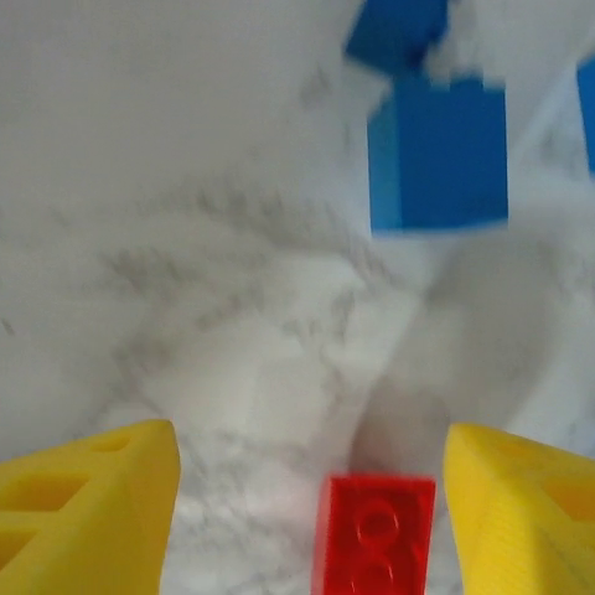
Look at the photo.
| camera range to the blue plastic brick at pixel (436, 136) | 0.131 metres |
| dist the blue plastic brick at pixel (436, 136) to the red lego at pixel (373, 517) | 0.110 metres |
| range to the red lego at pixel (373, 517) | 0.142 metres |
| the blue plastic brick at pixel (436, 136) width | 0.040 metres |
